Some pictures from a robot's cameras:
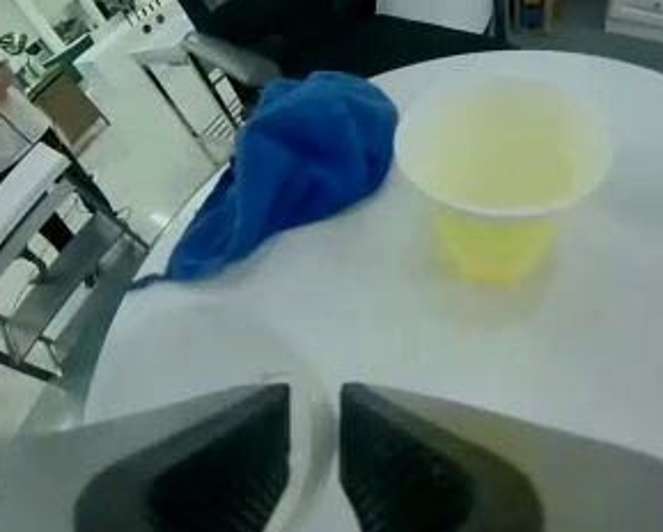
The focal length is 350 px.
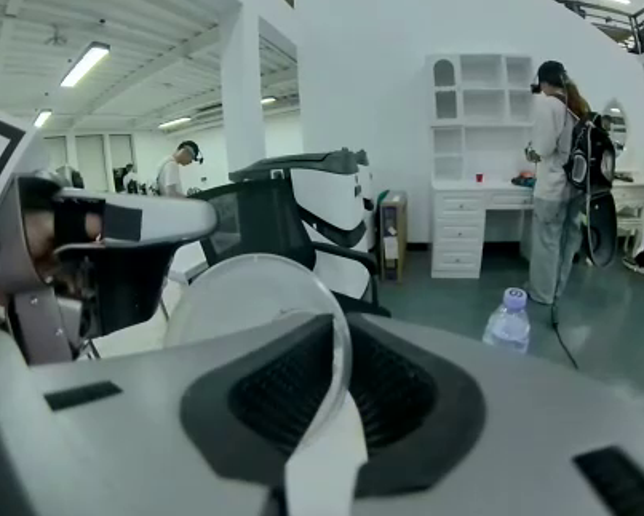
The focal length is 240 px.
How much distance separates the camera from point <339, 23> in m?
1.634
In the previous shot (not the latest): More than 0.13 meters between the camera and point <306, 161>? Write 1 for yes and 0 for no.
1
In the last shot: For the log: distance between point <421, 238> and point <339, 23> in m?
2.388
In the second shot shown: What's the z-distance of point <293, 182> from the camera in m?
1.100
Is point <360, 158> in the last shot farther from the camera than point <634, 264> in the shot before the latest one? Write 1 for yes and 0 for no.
1
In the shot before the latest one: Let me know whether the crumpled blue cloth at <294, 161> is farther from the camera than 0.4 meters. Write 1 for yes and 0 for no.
0
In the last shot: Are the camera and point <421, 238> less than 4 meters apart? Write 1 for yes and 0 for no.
1
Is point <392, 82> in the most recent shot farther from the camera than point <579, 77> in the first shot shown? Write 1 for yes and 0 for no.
1
